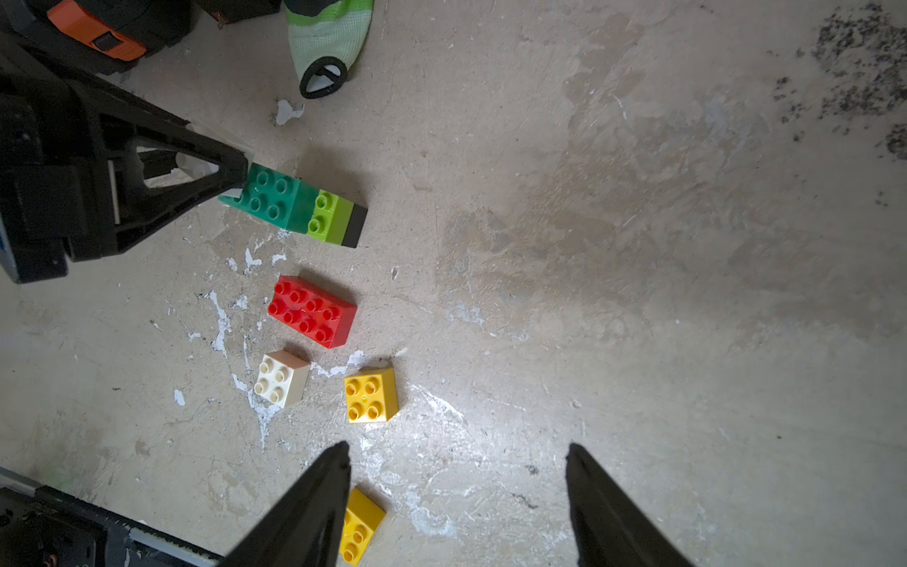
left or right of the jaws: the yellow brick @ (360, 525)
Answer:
left
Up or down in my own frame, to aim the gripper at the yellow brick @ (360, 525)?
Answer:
down
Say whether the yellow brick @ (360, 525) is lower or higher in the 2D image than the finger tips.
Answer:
lower
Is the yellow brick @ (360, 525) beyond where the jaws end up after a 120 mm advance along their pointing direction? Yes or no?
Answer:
no
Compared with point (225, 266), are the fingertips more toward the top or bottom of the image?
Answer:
bottom
